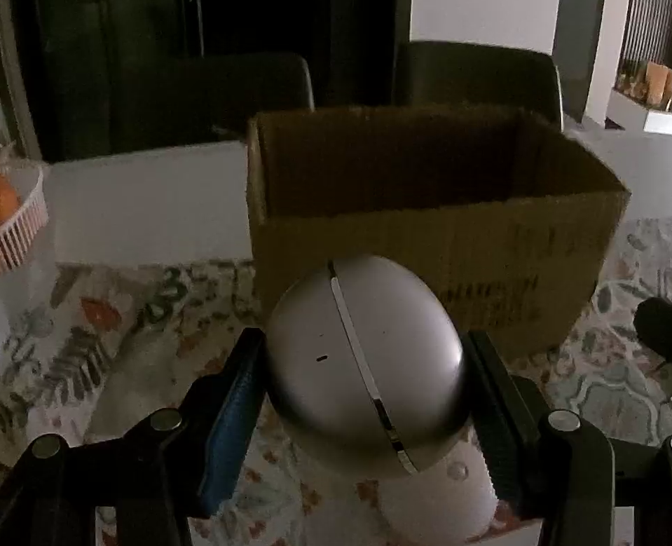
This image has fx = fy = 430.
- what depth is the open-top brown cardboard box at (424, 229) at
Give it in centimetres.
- The camera is 20.8 centimetres from the open-top brown cardboard box at (424, 229).
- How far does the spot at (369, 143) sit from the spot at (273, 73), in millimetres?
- approx 415 millimetres
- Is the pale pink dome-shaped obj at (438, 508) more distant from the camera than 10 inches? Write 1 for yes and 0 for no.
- 0
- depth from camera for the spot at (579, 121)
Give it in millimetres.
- It's 2668 millimetres away.
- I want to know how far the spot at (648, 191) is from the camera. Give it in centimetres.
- Its depth is about 51.1 centimetres.
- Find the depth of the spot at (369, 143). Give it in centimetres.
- Looks like 32.4 centimetres.
